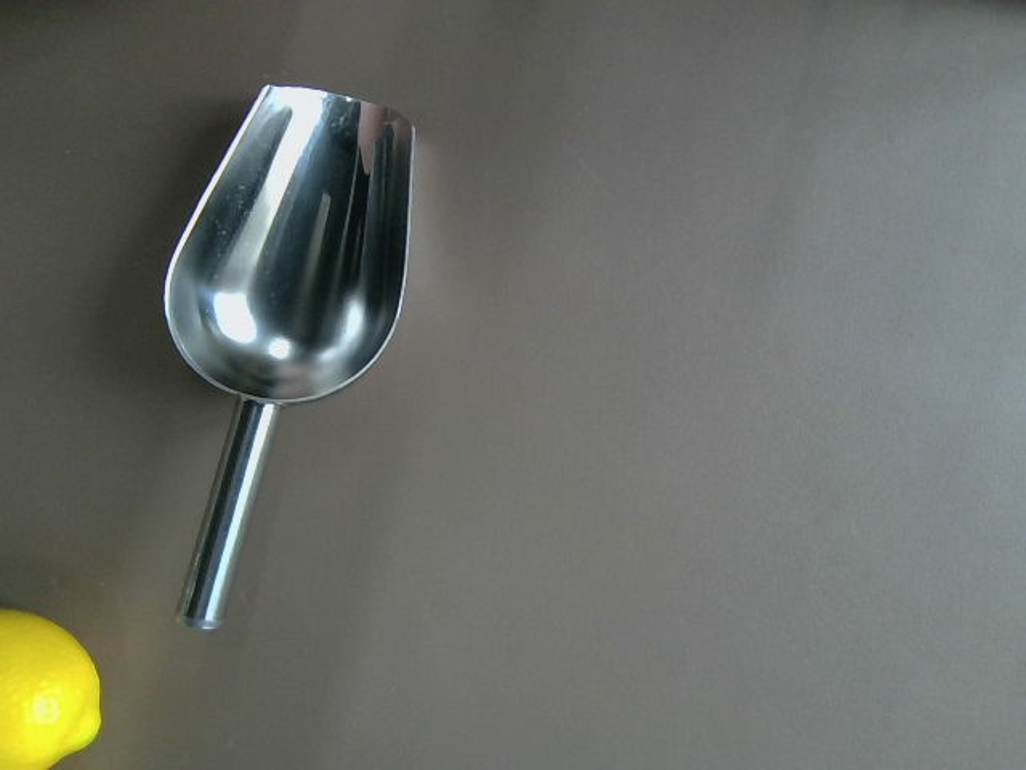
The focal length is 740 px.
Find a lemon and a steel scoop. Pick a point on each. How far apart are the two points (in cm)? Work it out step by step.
Lemon: pixel (39, 706), depth ≈ 30.6 cm
Steel scoop: pixel (289, 273), depth ≈ 32.6 cm
Offset across the image ≈ 20.8 cm
Depth offset = 32.6 − 30.6 = 2.0 cm
Total distance = √(offset across the image² + depth offset²) = √(20.8² + 2.0²) = 20.9 cm
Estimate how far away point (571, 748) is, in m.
0.353
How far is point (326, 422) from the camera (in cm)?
34.8
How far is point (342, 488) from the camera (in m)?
0.349
